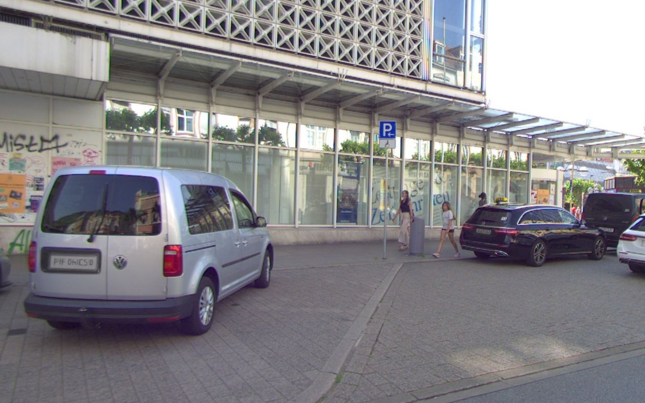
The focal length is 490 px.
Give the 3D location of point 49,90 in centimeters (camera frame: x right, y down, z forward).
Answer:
(-625, -244, 1191)

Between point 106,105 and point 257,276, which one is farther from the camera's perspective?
point 106,105

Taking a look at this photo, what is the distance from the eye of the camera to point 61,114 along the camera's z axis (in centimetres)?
1199

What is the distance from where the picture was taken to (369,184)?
1608cm

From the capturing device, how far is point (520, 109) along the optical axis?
15.9 metres

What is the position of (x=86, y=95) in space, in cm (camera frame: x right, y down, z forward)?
(-557, -241, 1222)

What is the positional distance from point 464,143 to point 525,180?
362cm

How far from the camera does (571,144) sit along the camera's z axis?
2066cm

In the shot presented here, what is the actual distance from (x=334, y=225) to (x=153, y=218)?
10.4m

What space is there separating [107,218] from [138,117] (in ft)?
34.5

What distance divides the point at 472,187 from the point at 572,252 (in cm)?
569

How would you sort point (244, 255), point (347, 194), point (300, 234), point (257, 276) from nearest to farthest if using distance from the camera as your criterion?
point (244, 255), point (257, 276), point (300, 234), point (347, 194)

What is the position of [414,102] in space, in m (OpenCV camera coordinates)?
(3.21, -3.29, 16.82)

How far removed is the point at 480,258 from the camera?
12014mm

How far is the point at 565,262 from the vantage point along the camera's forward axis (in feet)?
38.5

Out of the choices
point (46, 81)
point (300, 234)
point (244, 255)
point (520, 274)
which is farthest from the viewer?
point (300, 234)

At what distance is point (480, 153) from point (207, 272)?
14.7m

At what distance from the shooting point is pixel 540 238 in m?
11.7

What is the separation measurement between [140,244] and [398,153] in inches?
494

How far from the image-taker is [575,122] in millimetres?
17678

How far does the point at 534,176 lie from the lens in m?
20.3

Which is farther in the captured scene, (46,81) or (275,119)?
(275,119)

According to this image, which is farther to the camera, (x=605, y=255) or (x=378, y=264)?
(x=605, y=255)
